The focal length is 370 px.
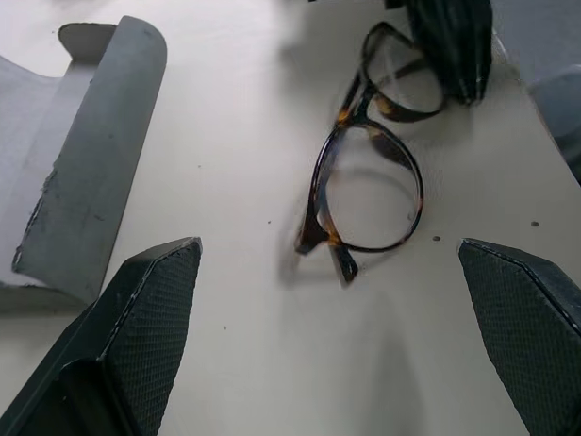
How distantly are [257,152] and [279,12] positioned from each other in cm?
10.9

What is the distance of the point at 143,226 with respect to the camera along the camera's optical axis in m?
0.168

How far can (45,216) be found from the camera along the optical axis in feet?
0.432

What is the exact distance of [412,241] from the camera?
142 millimetres

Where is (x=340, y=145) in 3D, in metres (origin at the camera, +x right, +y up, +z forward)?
(0.022, 0.033, 0.169)

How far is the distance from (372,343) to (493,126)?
10.8cm

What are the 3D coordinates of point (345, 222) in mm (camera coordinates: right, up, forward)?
(22, -2, 150)

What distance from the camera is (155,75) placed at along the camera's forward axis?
0.680 feet

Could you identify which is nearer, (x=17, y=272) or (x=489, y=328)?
(x=489, y=328)

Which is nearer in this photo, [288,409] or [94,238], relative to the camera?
[288,409]

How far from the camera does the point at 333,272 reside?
0.462ft

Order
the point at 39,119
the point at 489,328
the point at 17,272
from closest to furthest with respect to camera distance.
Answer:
the point at 489,328 < the point at 17,272 < the point at 39,119

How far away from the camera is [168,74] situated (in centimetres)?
21.7

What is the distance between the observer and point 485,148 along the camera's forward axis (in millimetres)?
156

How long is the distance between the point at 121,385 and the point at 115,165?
13.4cm

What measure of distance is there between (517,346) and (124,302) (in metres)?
0.077

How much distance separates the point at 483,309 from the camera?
8.9cm

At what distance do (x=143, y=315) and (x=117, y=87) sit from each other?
0.147m

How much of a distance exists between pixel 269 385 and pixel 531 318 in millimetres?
85

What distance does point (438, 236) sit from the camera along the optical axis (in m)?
0.141

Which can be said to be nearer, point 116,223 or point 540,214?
point 540,214

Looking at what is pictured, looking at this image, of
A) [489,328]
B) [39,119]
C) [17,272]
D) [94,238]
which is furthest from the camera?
[39,119]

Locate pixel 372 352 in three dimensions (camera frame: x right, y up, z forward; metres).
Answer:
(0.027, -0.045, 0.125)
